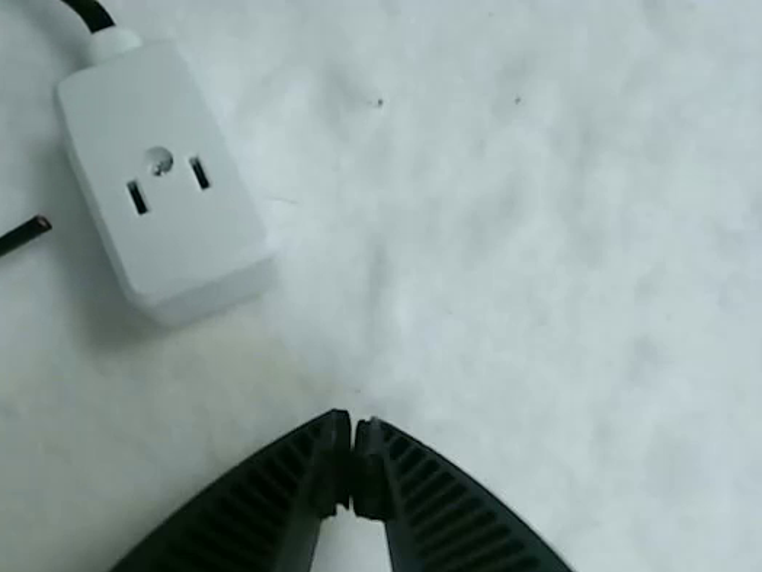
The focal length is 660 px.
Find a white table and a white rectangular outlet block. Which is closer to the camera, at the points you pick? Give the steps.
White table: at (611, 220), depth ~ 14.7 cm
White rectangular outlet block: at (167, 181), depth ~ 12.5 cm
Comparison: 12.5 < 14.7
Answer: white rectangular outlet block
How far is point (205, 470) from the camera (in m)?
0.139
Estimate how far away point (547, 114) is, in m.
0.149
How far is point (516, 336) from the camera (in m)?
0.144
